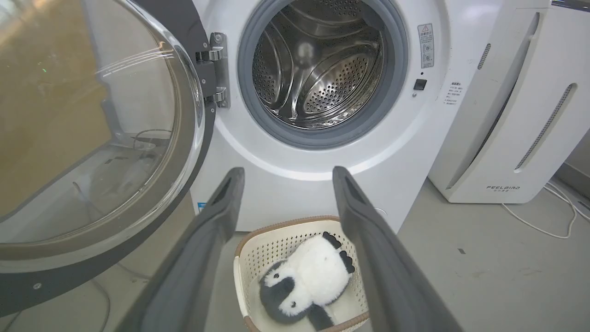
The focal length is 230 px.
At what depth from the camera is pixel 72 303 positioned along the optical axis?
49.7cm

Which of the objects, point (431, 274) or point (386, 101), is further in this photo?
point (431, 274)

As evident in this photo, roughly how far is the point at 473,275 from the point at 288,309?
1.842 feet

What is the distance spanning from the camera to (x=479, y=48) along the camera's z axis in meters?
0.409

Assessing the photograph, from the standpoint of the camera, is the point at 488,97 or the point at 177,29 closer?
the point at 177,29

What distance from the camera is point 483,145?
2.446 ft

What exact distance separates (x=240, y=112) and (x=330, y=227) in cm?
35.9

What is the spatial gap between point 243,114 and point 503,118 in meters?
0.784

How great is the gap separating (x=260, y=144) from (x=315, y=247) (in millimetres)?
277

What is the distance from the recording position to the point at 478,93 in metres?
0.735

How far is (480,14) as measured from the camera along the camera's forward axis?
0.379m

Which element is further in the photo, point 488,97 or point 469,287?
point 488,97

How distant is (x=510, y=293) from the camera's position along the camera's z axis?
22.88 inches

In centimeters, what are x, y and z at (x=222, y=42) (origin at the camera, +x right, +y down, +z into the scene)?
(-12.9, -22.0, 41.2)

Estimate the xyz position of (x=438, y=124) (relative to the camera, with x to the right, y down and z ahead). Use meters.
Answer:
(0.328, -0.082, 0.494)

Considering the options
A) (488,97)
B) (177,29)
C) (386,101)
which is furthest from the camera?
(488,97)

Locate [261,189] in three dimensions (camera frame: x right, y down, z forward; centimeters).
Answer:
(-7.9, 7.4, 58.2)

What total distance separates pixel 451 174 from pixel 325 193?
1.986 ft

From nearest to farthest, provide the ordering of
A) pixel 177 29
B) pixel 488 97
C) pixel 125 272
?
1. pixel 177 29
2. pixel 125 272
3. pixel 488 97

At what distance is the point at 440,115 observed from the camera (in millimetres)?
483

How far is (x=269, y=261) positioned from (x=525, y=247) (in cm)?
86.5

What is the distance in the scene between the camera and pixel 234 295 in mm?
547

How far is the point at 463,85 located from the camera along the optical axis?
448 mm
